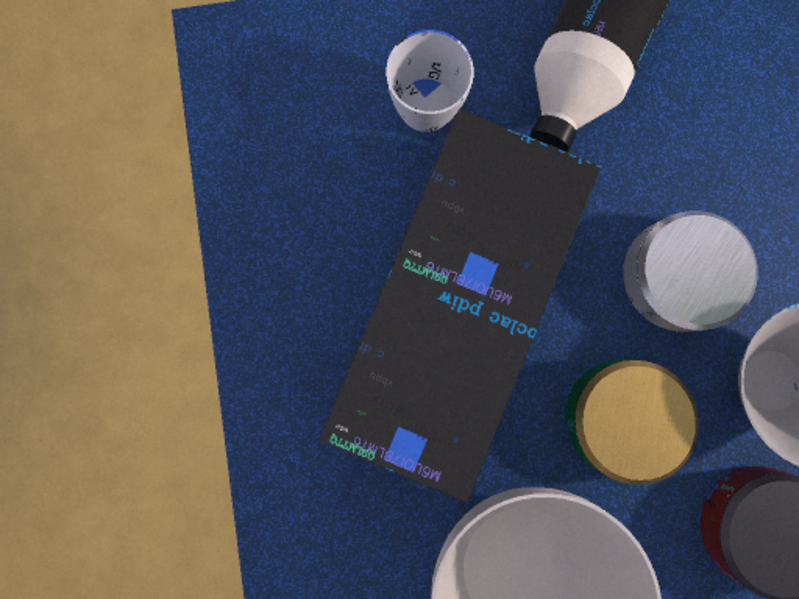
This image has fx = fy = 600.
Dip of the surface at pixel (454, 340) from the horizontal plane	0 degrees
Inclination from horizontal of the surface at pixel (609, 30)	2 degrees
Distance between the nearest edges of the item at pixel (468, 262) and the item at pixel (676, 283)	55 mm
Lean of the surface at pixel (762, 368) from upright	90 degrees
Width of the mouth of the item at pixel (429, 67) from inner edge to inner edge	56 mm
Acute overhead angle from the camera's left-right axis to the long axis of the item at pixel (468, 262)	67 degrees
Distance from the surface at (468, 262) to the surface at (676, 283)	155 mm
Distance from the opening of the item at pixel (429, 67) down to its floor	54 mm
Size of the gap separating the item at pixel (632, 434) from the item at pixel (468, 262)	54 mm
